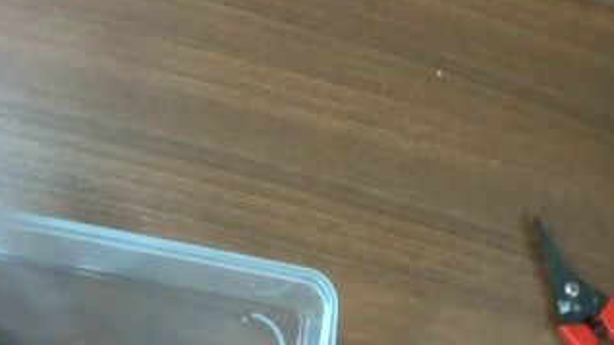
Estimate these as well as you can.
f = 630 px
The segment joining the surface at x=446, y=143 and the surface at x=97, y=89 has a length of 10.5 inches.
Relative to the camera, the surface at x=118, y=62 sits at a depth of 19.2 inches.
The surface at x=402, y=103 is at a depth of 19.4 inches.
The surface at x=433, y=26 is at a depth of 20.5 inches.
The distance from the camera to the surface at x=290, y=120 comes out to 19.0 inches.
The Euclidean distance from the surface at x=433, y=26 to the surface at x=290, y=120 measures 5.8 inches.
